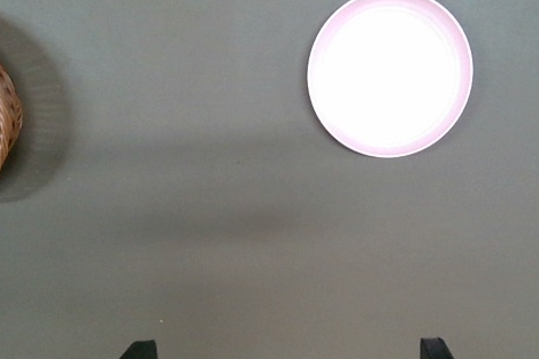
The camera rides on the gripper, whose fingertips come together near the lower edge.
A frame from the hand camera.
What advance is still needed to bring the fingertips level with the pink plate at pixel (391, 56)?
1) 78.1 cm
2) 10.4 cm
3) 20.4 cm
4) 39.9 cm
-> 4)
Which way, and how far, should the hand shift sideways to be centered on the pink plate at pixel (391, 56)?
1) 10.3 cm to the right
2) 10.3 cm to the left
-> 1)
